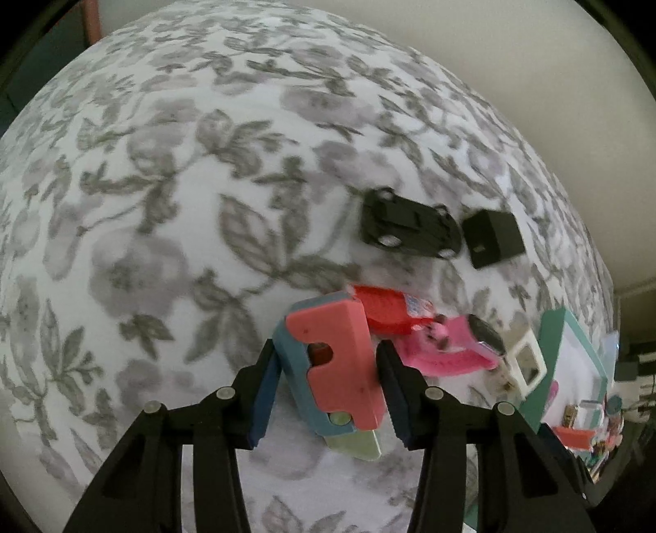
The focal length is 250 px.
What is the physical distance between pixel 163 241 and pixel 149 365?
0.235 ft

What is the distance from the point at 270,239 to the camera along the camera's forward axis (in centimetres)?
13.9

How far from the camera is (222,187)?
5.47 inches

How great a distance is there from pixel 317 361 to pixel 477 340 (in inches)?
3.07

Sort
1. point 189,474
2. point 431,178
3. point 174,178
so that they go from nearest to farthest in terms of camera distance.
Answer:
1. point 189,474
2. point 174,178
3. point 431,178

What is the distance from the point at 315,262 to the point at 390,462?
0.446ft

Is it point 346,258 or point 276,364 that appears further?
point 346,258

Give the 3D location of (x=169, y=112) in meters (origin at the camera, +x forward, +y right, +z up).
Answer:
(0.139, -0.127, 0.137)

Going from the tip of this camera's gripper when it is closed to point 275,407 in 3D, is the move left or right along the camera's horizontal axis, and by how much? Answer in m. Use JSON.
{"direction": "left", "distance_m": 0.027}

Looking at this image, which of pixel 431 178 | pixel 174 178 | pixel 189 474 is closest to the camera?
pixel 189 474

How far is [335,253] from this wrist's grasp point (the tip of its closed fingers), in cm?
5.4

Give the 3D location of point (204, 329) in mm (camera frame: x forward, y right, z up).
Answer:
(121, -65, -25)

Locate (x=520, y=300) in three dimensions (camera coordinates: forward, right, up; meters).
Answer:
(0.182, 0.178, -0.018)

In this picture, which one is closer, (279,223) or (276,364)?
(276,364)

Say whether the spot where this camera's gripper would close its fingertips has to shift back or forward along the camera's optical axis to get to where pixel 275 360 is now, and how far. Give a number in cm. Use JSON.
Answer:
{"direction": "back", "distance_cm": 2.2}

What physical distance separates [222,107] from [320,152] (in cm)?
9.0

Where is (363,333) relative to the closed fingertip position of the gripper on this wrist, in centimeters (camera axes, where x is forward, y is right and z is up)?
(-2.5, 1.6, 1.2)

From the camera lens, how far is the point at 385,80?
206mm

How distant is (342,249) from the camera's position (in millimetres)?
148

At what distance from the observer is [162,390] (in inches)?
4.22

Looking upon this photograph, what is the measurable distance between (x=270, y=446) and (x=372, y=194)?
15.3 cm

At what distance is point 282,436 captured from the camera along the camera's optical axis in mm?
118

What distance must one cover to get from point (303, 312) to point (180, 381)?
8.1cm

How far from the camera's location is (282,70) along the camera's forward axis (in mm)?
177

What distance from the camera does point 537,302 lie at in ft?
0.62

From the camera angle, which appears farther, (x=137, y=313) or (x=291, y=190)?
(x=291, y=190)

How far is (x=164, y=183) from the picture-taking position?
13.0 centimetres
